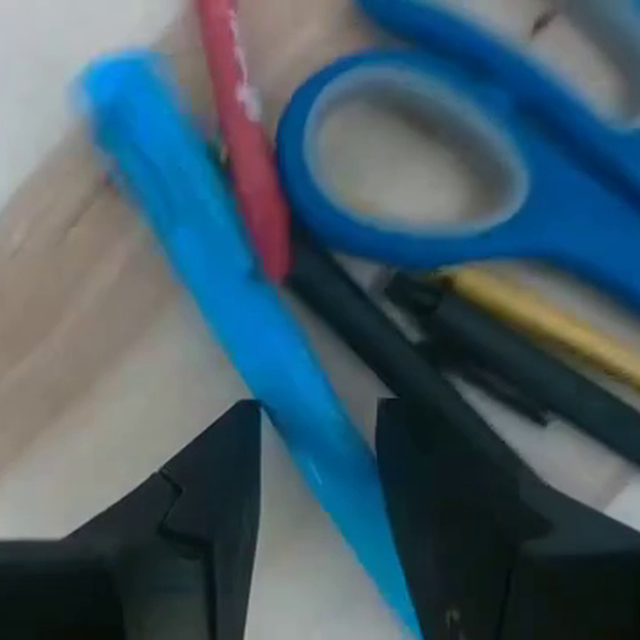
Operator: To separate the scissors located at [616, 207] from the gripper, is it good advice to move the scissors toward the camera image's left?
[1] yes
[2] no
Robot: 2
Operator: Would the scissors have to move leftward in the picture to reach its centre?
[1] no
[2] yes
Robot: 2
